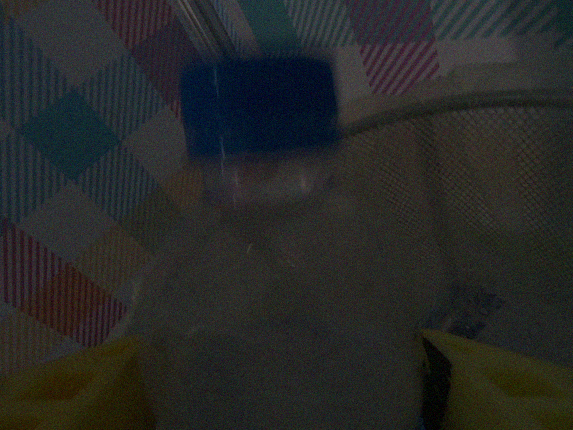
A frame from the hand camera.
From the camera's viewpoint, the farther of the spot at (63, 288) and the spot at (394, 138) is the spot at (63, 288).
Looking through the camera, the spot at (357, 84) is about 407 mm away.
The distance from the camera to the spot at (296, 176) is 89 mm.
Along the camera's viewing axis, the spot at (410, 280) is 284 mm out.
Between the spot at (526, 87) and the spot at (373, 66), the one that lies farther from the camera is the spot at (373, 66).
